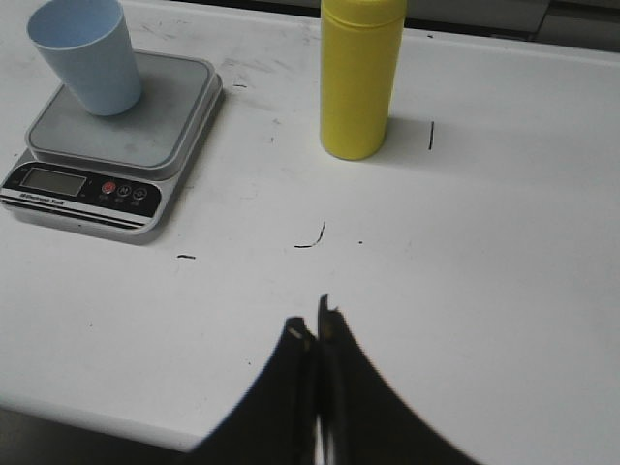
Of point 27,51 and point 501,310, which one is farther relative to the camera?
point 27,51

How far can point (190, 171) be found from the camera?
1.484ft

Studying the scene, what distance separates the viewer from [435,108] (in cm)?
49.6

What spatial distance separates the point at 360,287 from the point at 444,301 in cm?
6.6

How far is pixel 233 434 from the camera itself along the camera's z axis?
0.068 metres

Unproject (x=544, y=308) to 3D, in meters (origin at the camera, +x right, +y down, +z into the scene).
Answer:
(0.185, 0.068, 0.373)

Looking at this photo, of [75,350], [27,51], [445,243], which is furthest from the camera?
[27,51]

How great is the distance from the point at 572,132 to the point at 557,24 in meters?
0.145

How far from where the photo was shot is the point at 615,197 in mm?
432

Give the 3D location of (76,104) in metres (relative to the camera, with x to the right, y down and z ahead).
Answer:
(-0.216, -0.109, 0.449)

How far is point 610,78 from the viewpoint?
0.517m

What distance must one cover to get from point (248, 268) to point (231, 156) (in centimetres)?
12.5

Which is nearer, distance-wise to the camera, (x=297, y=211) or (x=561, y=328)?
(x=561, y=328)

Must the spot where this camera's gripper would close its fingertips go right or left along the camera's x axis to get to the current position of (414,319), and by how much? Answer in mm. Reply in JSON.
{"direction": "right", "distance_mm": 80}

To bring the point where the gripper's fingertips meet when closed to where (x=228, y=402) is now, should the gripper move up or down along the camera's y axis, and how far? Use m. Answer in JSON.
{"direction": "down", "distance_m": 0.096}

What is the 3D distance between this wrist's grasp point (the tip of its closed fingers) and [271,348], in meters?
0.253

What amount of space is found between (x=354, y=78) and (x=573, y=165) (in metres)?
0.235

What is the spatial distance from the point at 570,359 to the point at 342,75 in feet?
0.889

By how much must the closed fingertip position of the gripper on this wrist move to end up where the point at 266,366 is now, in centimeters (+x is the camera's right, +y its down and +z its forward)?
(-1.0, -0.5, -2.8)

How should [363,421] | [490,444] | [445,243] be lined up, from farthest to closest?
[445,243] > [490,444] > [363,421]

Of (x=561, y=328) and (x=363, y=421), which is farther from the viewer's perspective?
(x=561, y=328)

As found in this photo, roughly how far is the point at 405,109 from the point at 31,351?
39.8cm

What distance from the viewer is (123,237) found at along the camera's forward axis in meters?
0.409

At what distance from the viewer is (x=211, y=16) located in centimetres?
58.5

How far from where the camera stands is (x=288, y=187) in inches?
17.40

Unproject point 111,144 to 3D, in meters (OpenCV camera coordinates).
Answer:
(-0.172, -0.067, 0.423)

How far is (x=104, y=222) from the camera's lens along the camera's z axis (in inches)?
15.72
